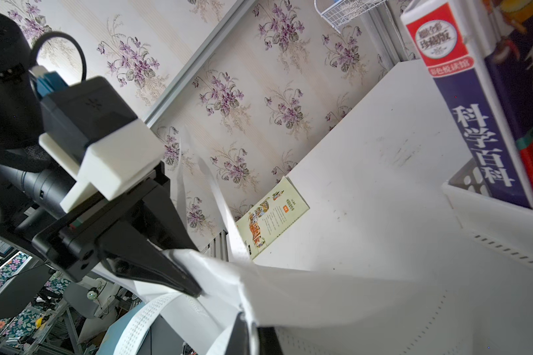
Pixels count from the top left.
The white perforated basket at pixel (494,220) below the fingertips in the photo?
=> No.
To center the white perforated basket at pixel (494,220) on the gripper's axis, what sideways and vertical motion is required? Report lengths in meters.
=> 0.231 m right, then 0.025 m down.
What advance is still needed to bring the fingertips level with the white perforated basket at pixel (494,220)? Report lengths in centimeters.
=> 11.8 cm.
